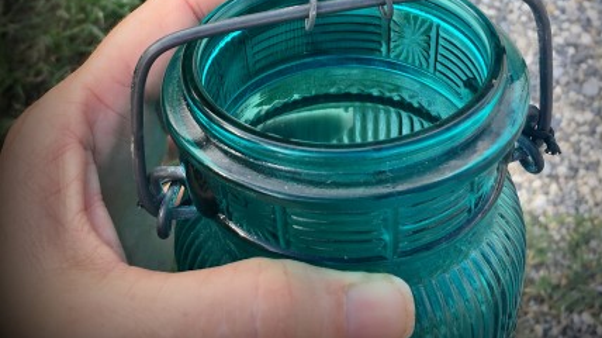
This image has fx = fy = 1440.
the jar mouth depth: 348 millimetres
